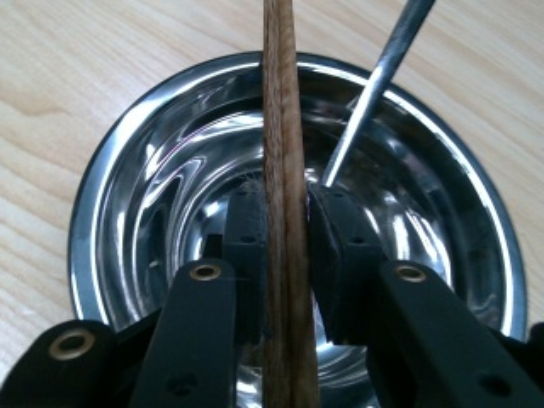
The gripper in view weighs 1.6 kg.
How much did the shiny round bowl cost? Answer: The photo can't tell us what the bowl cost.
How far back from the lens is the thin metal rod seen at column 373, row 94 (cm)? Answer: 13.9 cm
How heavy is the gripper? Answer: The gripper weighs 1.6 kg.
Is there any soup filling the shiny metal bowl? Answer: No, there isn't.
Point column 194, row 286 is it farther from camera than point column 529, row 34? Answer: Nope
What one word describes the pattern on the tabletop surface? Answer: Woodgrain
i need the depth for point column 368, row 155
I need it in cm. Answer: 15.2 cm
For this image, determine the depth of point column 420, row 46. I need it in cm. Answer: 23.4 cm
